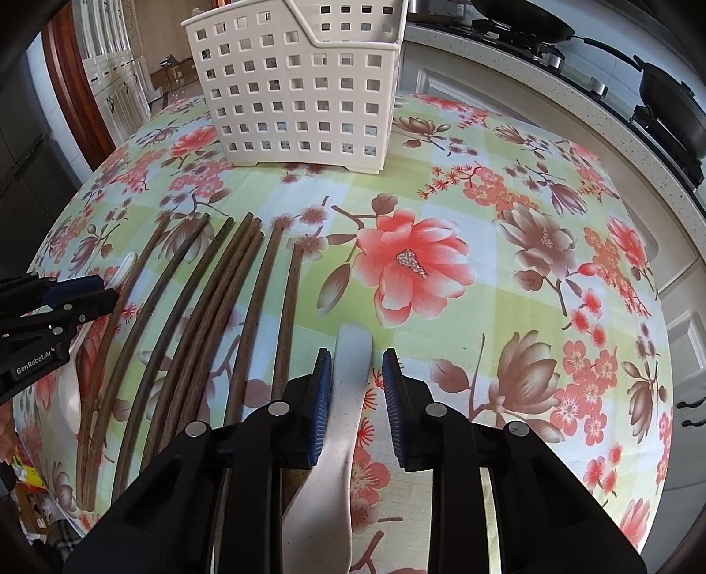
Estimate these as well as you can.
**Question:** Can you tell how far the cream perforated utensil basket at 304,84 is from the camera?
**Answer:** 5.4 inches.

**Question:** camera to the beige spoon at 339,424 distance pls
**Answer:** 4.4 inches.

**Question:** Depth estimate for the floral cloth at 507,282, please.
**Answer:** 6.1 inches.

